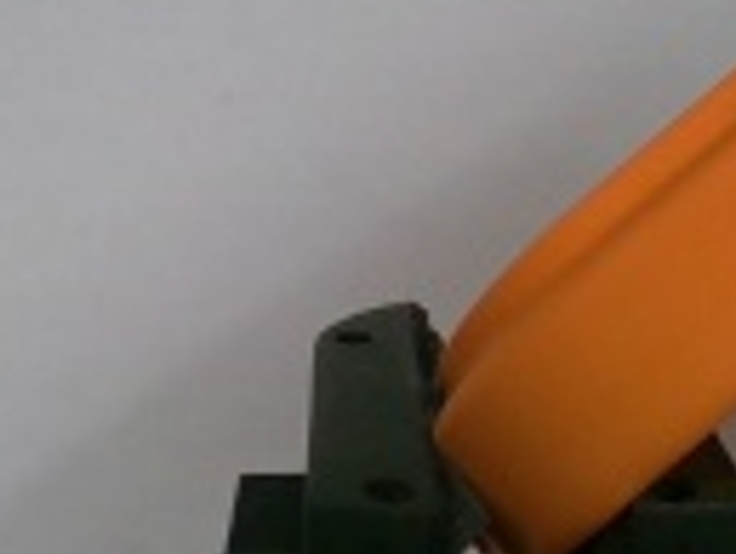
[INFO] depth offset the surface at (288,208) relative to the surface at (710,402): 151 mm
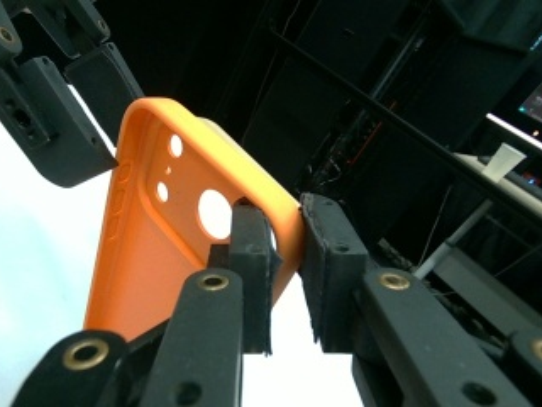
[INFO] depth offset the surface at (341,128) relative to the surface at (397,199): 287 mm
